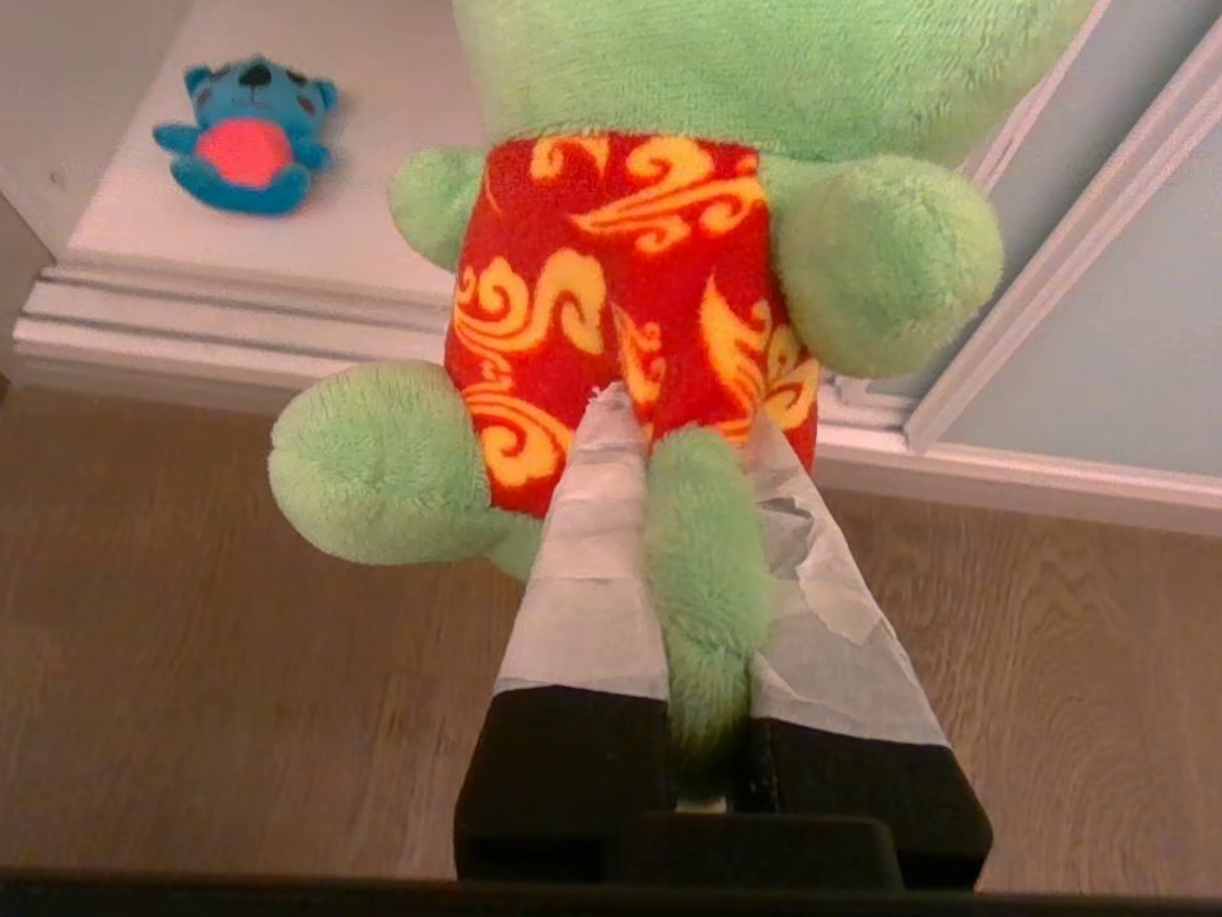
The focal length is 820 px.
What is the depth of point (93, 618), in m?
0.71
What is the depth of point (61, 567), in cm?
72.4
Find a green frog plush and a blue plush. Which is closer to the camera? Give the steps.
Green frog plush: at (713, 231), depth ≈ 13.0 cm
Blue plush: at (248, 148), depth ≈ 74.5 cm
Comparison: 13.0 < 74.5
Answer: green frog plush
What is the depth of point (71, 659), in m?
0.69
